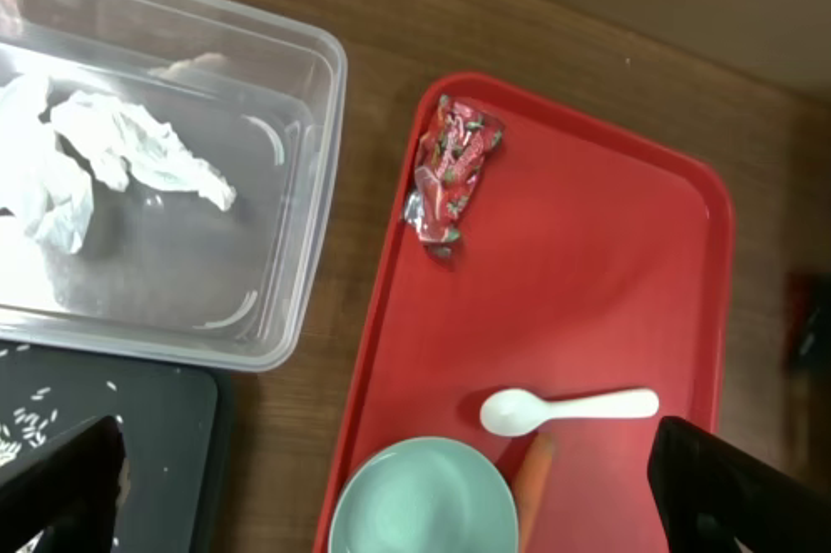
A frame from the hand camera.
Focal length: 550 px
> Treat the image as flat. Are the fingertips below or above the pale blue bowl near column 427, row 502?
Above.
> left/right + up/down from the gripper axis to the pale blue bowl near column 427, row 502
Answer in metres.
0.02 metres right; 0.23 metres down.
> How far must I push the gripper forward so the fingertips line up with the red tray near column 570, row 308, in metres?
Approx. 0.29 metres.
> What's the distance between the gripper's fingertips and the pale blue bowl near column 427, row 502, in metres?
Approx. 0.29 metres.
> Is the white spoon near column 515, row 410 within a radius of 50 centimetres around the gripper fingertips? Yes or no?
Yes.
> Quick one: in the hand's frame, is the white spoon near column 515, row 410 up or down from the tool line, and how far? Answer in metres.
0.20 metres down.
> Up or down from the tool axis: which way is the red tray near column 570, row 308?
Down.
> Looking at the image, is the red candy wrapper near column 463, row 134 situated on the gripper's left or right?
Right.
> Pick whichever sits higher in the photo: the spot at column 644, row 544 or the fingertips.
The fingertips.
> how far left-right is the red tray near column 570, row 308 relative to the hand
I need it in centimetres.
14 centimetres right.
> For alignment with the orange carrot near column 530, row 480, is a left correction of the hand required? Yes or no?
No.
